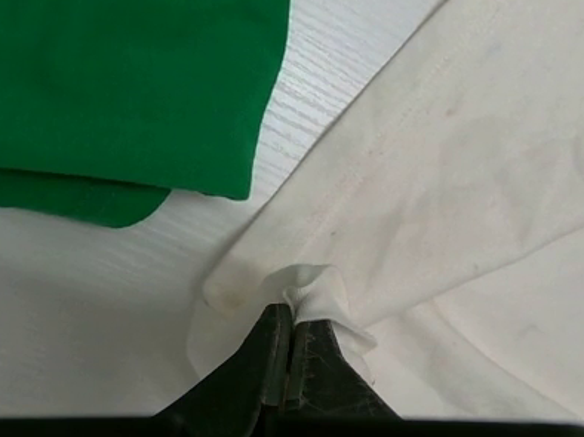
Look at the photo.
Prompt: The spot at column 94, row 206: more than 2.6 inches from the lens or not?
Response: Yes.

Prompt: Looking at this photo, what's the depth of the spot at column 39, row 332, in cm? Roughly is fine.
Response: 19 centimeters.

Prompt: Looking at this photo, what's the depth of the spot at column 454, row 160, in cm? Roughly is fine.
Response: 23 centimeters.

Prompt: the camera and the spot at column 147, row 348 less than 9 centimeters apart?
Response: No.

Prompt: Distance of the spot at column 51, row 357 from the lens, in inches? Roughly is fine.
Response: 8 inches.

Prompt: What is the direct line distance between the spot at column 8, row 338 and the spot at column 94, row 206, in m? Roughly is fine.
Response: 0.06 meters.

